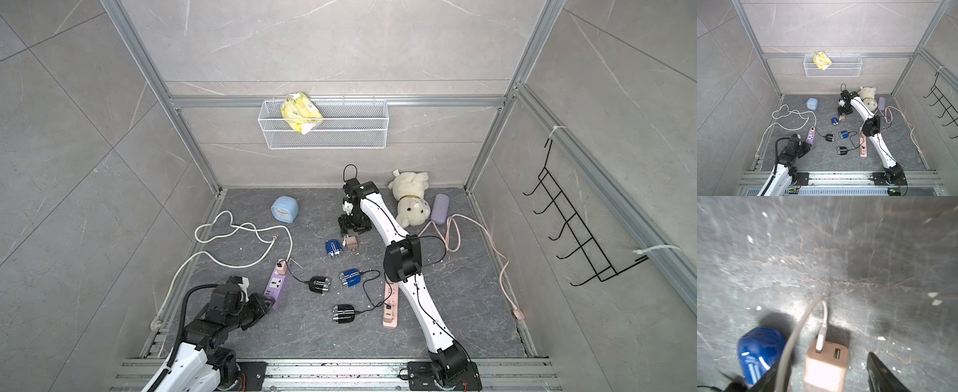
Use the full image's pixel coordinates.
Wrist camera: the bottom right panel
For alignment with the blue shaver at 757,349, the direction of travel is left.
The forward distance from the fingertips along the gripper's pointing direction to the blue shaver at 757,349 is 1.1 centimetres.
